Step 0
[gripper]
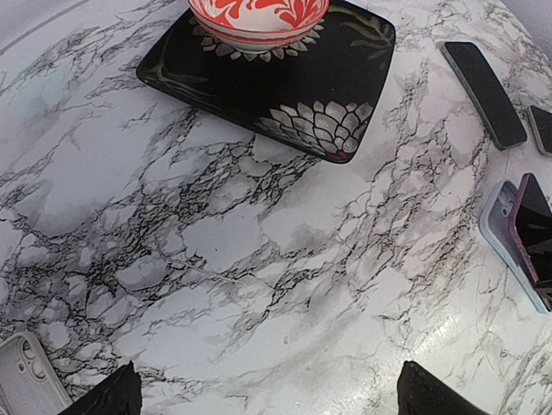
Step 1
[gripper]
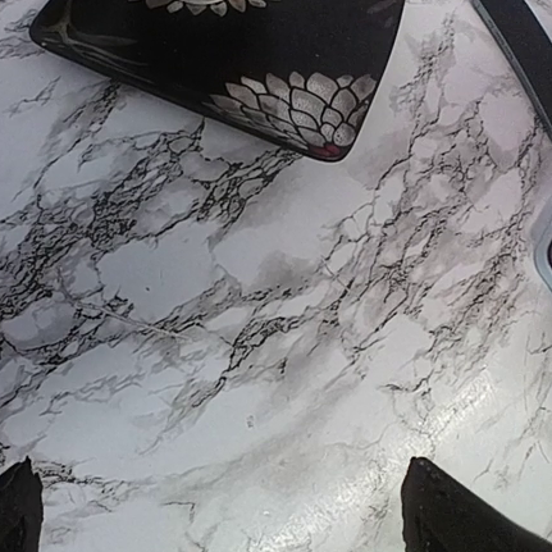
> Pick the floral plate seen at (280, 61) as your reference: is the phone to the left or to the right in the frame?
right
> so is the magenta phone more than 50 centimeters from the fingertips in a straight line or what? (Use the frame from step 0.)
no
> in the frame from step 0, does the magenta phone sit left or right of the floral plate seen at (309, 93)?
right
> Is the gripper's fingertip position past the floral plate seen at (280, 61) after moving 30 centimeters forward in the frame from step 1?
yes
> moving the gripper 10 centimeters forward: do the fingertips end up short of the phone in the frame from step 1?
yes
